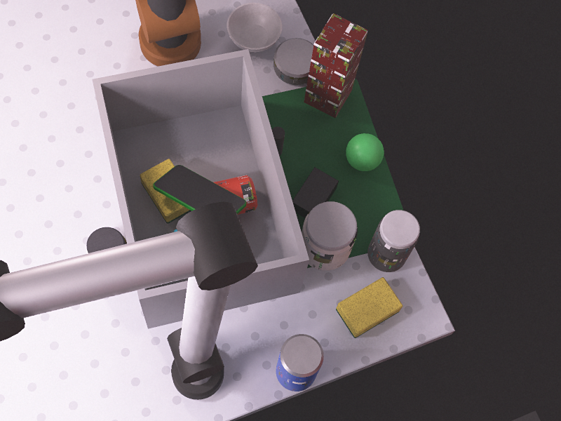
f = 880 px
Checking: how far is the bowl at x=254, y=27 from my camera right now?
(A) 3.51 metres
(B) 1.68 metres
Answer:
B
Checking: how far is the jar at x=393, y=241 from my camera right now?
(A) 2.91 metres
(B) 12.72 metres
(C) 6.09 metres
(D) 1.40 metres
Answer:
D
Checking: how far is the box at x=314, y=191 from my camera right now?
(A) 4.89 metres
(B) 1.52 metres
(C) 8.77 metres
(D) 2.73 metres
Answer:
B
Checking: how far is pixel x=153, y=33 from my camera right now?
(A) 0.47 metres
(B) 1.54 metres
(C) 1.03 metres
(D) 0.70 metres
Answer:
B
